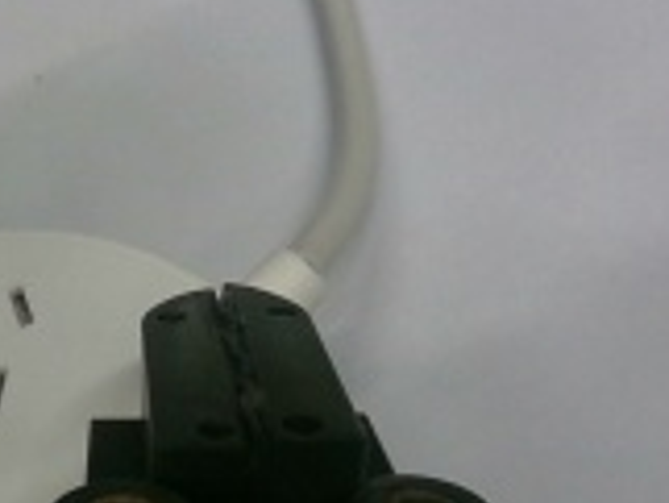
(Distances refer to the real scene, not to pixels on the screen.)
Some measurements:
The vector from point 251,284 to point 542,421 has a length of 5 centimeters.
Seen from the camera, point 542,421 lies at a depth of 14 centimeters.
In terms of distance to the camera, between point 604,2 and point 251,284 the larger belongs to point 604,2.
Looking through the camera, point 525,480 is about 13 centimeters away.
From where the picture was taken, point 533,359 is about 14 centimeters away.
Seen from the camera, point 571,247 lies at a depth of 16 centimeters.
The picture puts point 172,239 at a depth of 17 centimeters.
